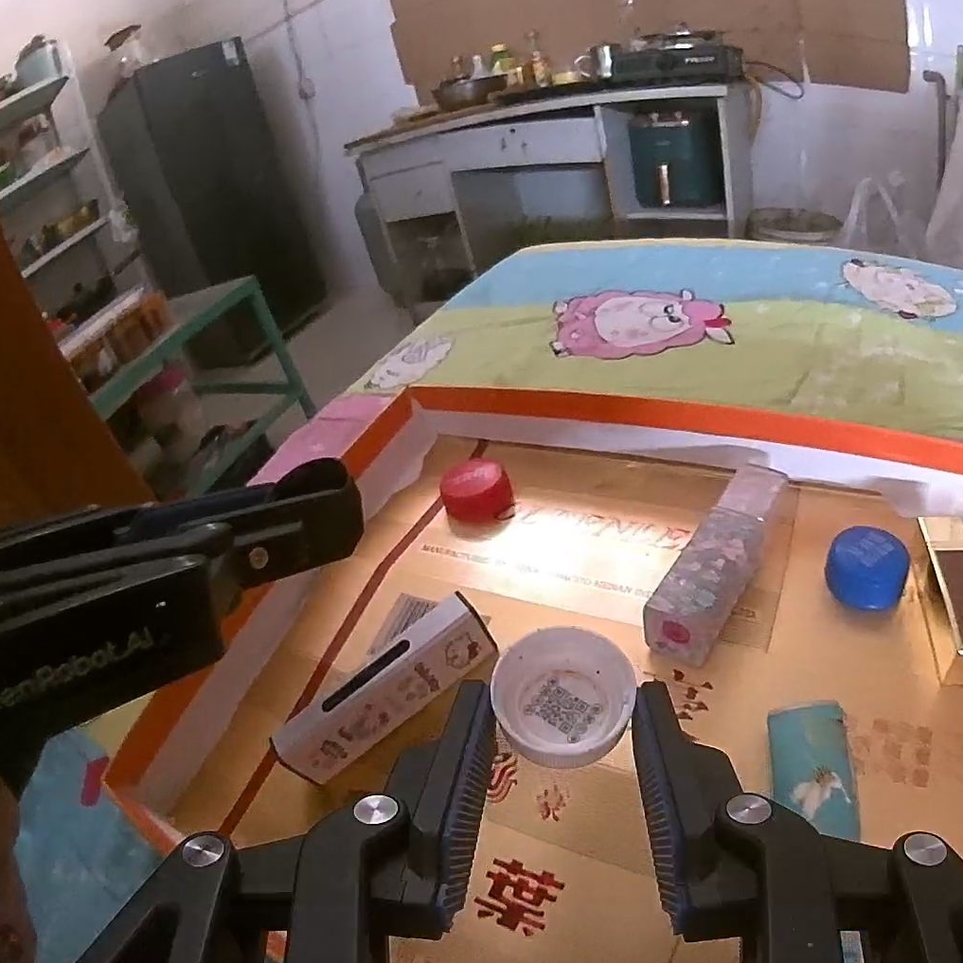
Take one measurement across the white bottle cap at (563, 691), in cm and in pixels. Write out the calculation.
True span ≈ 3.1 cm
Opposite edges: (563, 627), (563, 768)
Apparent span = 768 - 627 = 141 px
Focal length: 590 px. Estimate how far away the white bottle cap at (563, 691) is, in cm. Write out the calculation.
Depth = focal length · true span / apparent span = 590 · 3.1 / 141 = 13.0 cm
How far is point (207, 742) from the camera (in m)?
0.185
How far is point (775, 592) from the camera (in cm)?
18.8
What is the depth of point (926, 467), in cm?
19.1
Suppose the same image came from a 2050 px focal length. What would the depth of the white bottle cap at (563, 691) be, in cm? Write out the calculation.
Depth = focal length · true span / apparent span = 2050 · 3.1 / 141 = 45.1 cm
